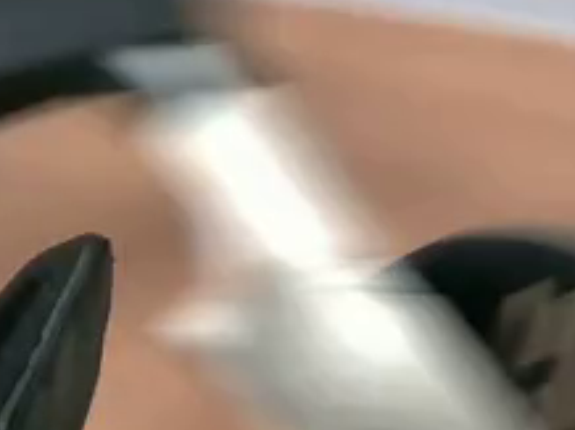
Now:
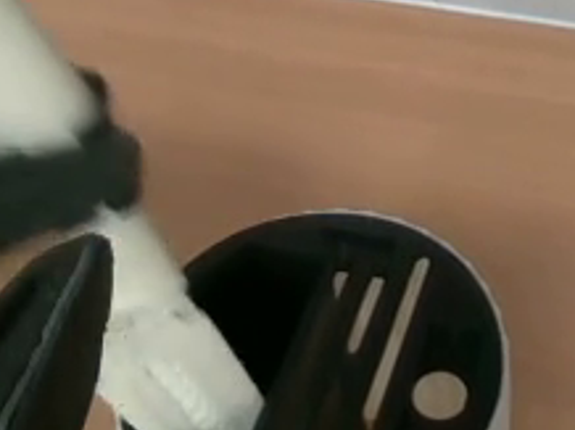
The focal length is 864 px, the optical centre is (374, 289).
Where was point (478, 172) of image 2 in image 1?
out of view
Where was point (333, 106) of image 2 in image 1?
[491, 128]
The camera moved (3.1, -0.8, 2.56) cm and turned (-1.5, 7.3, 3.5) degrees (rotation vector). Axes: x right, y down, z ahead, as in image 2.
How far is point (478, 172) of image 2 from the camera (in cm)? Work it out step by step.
Match in image 1: out of view, so can't triangulate
Depth by eye ≈ 67.6 cm
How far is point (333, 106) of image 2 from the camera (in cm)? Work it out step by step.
Match in image 1: (491, 128)
Lens distortion: small
Corrected for the turn = (491, 128) rotated by (1.5, -7.3, -3.5) degrees = (370, 102)
Parallax in x = 370 − 333 = 37 px
Pixels from centre = 370 − 374 = -4 px
Depth = (focal length × move right − pixels from centre × move ahead) / parallax = (864 × 3.1 − (-4) × 2.56) / 37 = (2678.4 − (-10.24)) / 37 = 2688.64 / 37 = 72.7 cm
